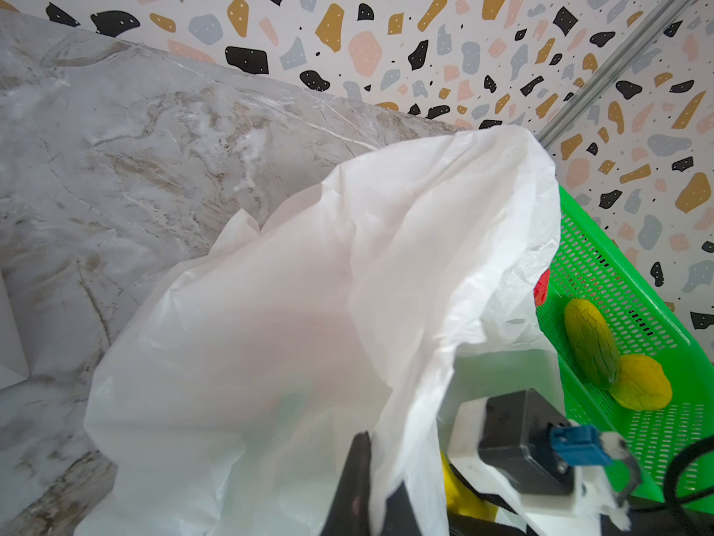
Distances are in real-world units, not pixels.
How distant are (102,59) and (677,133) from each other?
2.890ft

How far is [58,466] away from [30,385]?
0.055m

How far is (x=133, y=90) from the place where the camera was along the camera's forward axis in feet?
1.187

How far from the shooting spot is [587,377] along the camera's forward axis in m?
0.388

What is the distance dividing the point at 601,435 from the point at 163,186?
0.386 m

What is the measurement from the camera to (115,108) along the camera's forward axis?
1.122 feet

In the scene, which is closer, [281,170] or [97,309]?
[97,309]

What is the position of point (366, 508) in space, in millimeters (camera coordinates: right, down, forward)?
(2, 50, 64)

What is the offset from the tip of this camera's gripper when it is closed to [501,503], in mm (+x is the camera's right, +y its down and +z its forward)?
(67, 53, 48)

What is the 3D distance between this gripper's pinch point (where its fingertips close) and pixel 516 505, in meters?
0.092

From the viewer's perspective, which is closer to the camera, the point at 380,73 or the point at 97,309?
the point at 97,309

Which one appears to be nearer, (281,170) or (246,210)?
(246,210)

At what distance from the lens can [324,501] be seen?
0.503 ft

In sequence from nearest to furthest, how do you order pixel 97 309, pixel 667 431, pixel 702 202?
1. pixel 97 309
2. pixel 667 431
3. pixel 702 202

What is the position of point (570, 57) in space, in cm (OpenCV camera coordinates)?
(41.3, -37.7, 57.1)

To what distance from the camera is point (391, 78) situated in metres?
0.528

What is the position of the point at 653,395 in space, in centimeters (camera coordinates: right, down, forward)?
(37.7, 15.0, 35.0)

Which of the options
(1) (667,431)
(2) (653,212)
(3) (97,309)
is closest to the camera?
(3) (97,309)

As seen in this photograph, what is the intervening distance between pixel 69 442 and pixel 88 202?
18.7 cm

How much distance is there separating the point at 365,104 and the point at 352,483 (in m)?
0.550

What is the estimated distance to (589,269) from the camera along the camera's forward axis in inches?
16.91

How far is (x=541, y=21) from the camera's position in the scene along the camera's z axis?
505 millimetres

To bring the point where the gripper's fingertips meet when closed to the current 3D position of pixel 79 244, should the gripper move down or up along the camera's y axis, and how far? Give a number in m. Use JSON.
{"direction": "up", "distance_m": 0.073}

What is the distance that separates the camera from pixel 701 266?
1.624ft

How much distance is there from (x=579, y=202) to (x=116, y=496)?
85.9cm

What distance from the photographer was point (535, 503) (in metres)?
0.125

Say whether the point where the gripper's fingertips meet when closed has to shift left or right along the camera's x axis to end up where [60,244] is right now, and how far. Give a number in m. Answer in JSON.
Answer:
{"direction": "left", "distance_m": 0.245}
